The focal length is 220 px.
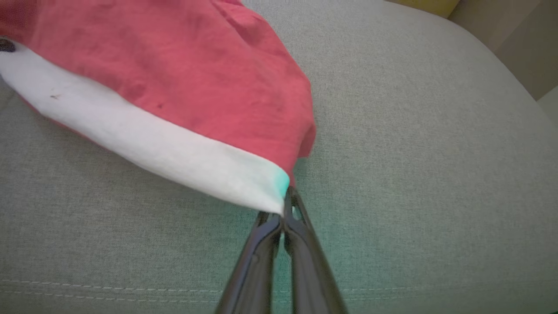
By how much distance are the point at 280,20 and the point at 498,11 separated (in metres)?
0.473

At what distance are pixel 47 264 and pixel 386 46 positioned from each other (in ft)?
1.392

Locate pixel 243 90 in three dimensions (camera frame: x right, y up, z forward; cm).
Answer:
(-2.7, 6.2, 15.9)

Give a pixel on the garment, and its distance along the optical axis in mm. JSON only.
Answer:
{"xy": [174, 78], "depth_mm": 163}

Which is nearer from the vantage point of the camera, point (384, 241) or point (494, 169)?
point (384, 241)

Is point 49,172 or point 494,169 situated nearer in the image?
point 49,172

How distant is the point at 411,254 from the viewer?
165 mm

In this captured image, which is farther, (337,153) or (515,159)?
(515,159)

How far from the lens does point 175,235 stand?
0.480 ft

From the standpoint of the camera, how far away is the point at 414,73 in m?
0.278

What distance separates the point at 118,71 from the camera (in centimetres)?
16.3

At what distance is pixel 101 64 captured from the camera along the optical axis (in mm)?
164

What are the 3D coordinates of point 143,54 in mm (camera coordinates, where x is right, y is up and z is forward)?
(-109, 97, 169)

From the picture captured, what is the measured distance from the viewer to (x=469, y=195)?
195mm

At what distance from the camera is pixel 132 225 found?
0.472 ft

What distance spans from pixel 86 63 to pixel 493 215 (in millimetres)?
372

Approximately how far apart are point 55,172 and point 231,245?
13.5 centimetres

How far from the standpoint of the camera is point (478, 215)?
18.6cm
